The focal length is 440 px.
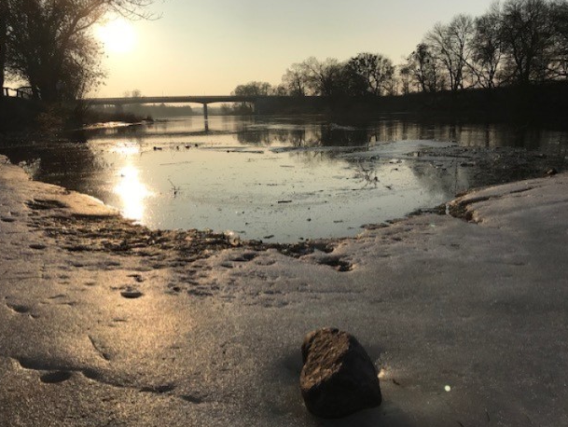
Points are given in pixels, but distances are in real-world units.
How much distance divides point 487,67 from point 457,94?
5.22 metres

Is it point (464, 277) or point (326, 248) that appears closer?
point (464, 277)

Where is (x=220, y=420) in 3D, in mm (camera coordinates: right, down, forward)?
(-340, 1107, 2374)

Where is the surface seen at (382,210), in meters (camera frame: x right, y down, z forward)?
(1.71, -0.06, 7.62)

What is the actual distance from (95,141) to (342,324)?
2367 centimetres

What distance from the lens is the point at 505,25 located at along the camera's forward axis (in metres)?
54.2

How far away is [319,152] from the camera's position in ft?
56.8

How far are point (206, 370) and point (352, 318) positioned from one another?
1273 mm

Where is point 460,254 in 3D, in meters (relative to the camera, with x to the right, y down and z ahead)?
(1.97, 0.46, 4.92)

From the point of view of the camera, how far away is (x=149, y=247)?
18.4 feet

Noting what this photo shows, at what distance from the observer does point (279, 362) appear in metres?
2.95

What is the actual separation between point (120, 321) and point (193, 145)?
19345 millimetres

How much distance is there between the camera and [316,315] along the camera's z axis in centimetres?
361

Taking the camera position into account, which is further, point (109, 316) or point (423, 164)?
point (423, 164)

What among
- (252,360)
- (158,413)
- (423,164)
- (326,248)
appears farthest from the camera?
(423,164)

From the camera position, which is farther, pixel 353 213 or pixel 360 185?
pixel 360 185

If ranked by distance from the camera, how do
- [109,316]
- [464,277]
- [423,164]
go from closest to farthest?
[109,316], [464,277], [423,164]

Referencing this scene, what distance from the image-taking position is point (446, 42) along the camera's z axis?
67.8m

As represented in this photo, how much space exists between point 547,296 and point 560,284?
29 centimetres

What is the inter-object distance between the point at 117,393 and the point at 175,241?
3.35 m

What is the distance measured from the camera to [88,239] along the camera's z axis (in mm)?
5893

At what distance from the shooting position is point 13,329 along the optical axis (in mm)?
3254

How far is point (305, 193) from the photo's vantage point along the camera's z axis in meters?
9.20
